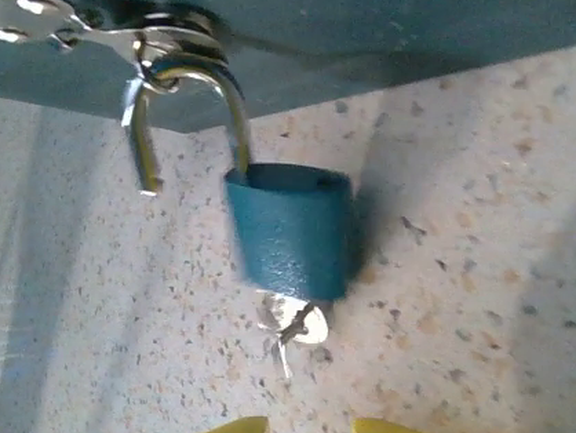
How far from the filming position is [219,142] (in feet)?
0.522

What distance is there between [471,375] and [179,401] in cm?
10.5

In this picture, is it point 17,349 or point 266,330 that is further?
point 17,349

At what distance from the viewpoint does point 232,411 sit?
0.467 ft

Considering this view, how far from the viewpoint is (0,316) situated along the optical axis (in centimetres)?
38.6

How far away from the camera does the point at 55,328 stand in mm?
276

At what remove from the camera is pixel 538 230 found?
0.266 feet

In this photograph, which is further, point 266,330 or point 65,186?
point 65,186

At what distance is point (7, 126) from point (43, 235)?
155 mm

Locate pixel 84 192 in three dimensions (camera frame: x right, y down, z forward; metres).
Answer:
(-0.095, -0.011, 0.254)

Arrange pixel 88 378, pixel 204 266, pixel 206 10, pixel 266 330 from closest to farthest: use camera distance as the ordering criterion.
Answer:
pixel 206 10, pixel 266 330, pixel 204 266, pixel 88 378

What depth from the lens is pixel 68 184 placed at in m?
0.278

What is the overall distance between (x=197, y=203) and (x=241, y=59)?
0.242 ft

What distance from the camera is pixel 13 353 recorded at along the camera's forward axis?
347 mm

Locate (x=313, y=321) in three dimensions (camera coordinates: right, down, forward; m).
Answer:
(0.006, 0.024, 0.120)

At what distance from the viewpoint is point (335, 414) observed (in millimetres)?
111

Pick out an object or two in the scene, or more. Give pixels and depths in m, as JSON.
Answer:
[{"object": "key", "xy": [294, 321], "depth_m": 0.125}, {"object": "padlock", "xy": [291, 232], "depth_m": 0.095}]
